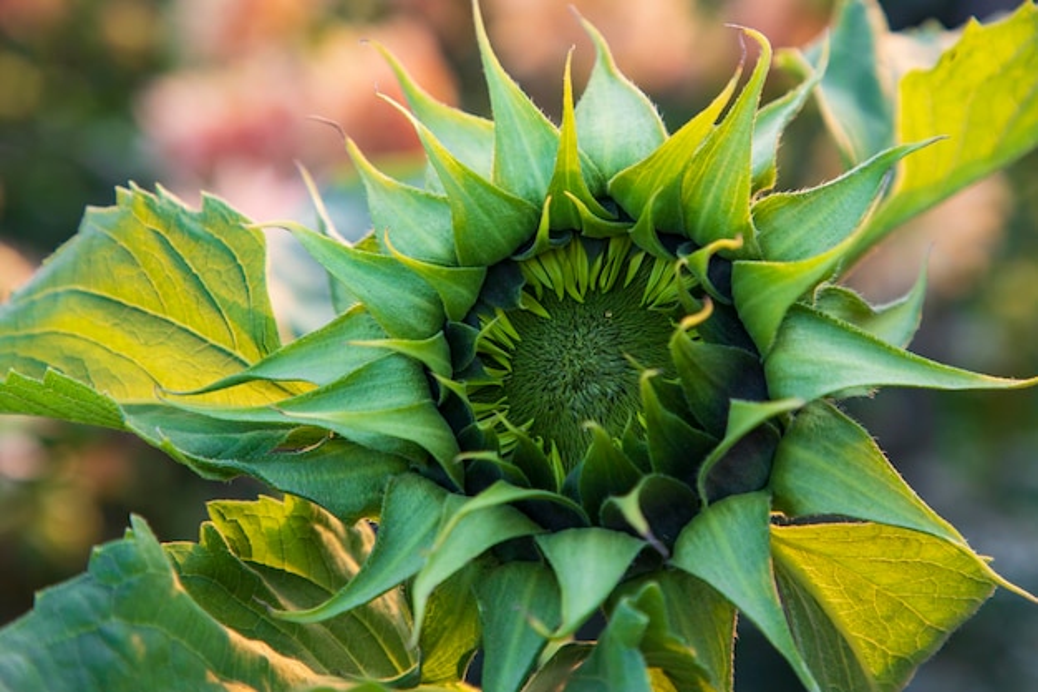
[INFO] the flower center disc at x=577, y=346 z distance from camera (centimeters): 41.6
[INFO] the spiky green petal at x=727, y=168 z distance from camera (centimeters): 40.3
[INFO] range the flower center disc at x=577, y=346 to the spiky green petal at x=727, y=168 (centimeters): 4.4
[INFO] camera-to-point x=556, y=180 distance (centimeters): 41.3
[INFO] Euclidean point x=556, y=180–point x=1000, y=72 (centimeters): 11.9
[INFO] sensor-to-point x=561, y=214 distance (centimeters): 42.1
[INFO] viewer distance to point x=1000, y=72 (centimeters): 47.7
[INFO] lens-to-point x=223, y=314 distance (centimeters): 48.4
